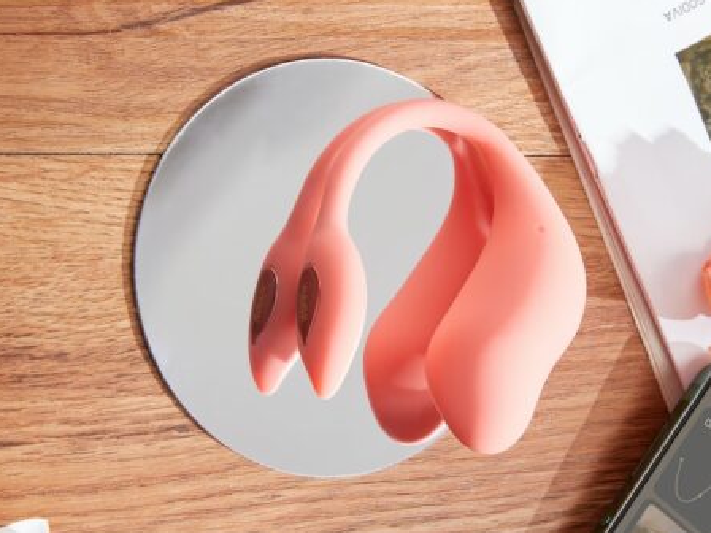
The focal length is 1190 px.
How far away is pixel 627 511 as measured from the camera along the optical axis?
457 millimetres

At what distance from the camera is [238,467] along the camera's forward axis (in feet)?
1.43

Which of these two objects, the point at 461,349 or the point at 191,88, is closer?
the point at 461,349

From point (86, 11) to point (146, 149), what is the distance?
0.05m

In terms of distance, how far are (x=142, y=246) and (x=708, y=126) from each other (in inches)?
9.0

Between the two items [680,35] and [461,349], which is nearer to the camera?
[461,349]

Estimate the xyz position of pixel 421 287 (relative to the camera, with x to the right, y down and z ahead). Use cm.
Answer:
(2, 1, 42)

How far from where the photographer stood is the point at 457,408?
1.20ft

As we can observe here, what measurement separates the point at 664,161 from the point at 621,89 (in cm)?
3

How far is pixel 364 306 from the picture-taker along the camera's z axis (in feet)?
1.21

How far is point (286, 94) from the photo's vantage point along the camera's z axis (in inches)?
17.3

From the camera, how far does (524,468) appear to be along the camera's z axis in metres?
0.46

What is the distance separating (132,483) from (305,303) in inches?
4.0

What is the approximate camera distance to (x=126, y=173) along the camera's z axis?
0.43m

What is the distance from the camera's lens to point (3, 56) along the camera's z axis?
1.38ft

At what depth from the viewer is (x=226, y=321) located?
435 mm

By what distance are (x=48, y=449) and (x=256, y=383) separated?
76 mm

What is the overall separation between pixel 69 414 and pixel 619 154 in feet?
0.76

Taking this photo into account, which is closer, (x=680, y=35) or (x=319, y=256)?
(x=319, y=256)

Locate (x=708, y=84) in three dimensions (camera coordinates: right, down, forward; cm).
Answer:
(14, -7, 48)

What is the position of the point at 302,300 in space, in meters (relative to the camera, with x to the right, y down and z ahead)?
(-0.02, 0.01, 0.39)
